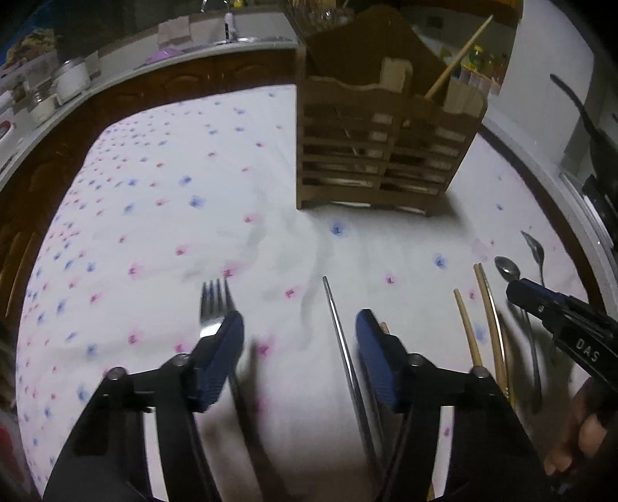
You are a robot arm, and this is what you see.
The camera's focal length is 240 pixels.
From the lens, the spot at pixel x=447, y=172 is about 171 mm away.
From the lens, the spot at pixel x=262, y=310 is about 155 mm away.
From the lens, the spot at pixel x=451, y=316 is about 155 mm away.
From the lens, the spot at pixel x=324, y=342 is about 144 mm away.
